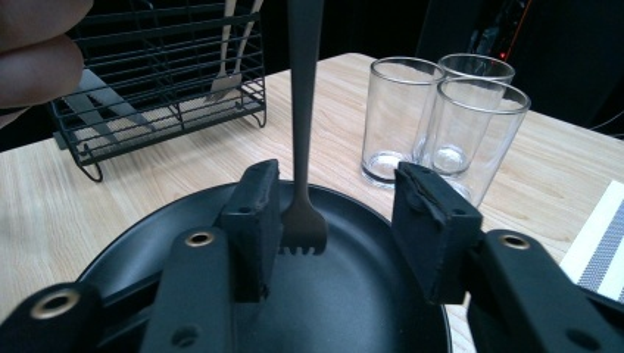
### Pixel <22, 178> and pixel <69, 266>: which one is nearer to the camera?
Pixel <69, 266>

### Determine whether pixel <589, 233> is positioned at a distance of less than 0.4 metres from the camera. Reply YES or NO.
YES

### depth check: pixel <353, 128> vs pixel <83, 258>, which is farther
Pixel <353, 128>

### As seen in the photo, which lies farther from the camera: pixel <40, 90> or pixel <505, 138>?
Pixel <505, 138>

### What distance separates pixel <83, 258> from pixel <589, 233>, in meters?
Roughly 0.415 metres

